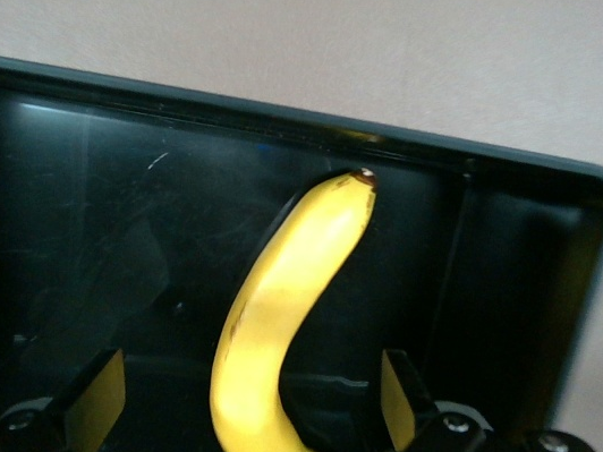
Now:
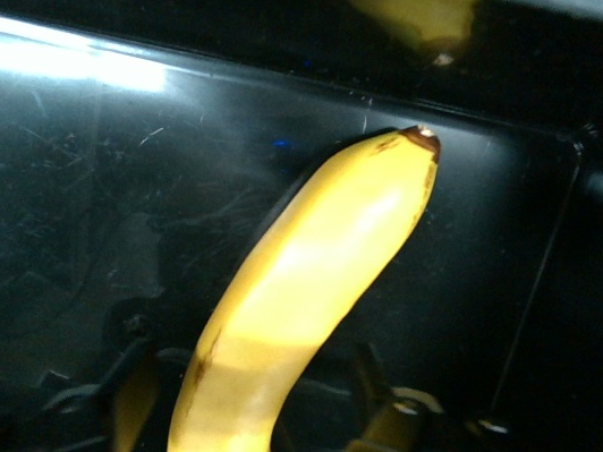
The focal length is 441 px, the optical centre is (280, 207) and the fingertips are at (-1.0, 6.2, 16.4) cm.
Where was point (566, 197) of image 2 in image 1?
[461, 208]
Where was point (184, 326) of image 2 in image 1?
[214, 308]
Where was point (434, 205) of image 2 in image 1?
[378, 217]
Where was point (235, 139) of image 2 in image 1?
[245, 180]
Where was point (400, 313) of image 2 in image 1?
[361, 291]
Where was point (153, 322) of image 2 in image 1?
[193, 306]
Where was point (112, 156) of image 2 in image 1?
[163, 195]
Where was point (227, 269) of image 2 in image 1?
[242, 267]
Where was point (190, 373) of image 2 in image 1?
[226, 334]
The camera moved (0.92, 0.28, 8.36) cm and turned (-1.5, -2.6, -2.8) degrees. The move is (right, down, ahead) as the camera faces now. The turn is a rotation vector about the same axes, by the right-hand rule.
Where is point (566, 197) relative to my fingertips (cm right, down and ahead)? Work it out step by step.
Same point in image 1: (461, 208)
Lens distortion: small
Without the rotation = (461, 208) rotated by (1.5, 2.6, 2.8) degrees = (485, 206)
Parallax in x = 485 - 566 = -81 px
Pixels from centre = 485 - 280 = 205 px
Depth = (focal length * move right - pixels from centre * move ahead) / parallax = (441 * 0.92 - 205 * 8.36) / (-81) = (405.72 - 1713.8) / (-81) = -1308.08 / (-81) = 16.1 cm
Right of the camera = (x - centre x) * depth / focal length = (566 - 280) * 16.1 / 441 = 10.4 cm
Down from the camera = (y - centre y) * depth / focal length = (197 - 207) * 16.1 / 441 = -0.4 cm
Offset = (right, down, depth) - fingertips = (10.4, -0.4, 16.1) - (-1.0, 6.2, 16.4) = (11.4, -6.6, -0.3) cm
Between the fingers? no
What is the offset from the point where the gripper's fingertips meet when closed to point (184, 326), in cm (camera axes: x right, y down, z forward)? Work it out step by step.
Same point in image 1: (214, 308)
Lens distortion: small
Without the rotation = (214, 308) rotated by (1.5, 2.6, 2.8) degrees = (230, 293)
Parallax in x = 230 - 184 = 46 px
Pixels from centre = 230 - 280 = -50 px
Depth = (focal length * move right - pixels from centre * move ahead) / parallax = (441 * 0.92 - (-50) * 8.36) / 46 = (405.72 - (-418)) / 46 = 823.72 / 46 = 17.9 cm
Right of the camera = (x - centre x) * depth / focal length = (184 - 280) * 17.9 / 441 = -3.9 cm
Down from the camera = (y - centre y) * depth / focal length = (326 - 207) * 17.9 / 441 = 4.8 cm
Offset = (right, down, depth) - fingertips = (-3.9, 4.8, 17.9) - (-1.0, 6.2, 16.4) = (-2.9, -1.4, 1.5) cm
Between the fingers? no
